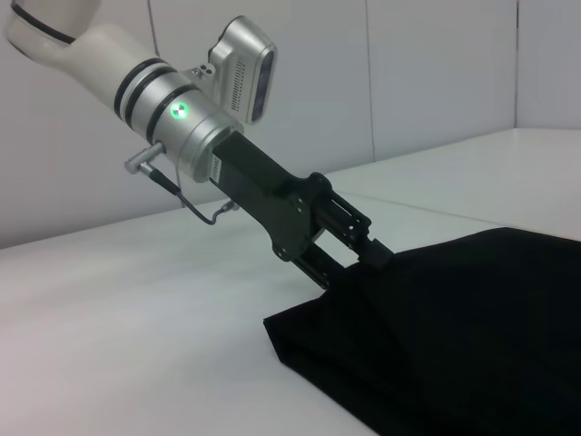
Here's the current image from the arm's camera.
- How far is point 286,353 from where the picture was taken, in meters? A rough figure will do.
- 0.37 meters
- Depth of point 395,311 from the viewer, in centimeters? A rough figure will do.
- 41 centimeters
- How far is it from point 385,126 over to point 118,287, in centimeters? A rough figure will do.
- 67 centimeters
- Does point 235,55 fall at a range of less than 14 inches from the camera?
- nope
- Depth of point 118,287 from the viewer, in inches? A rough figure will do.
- 21 inches
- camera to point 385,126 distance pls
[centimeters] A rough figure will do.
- 106 centimeters
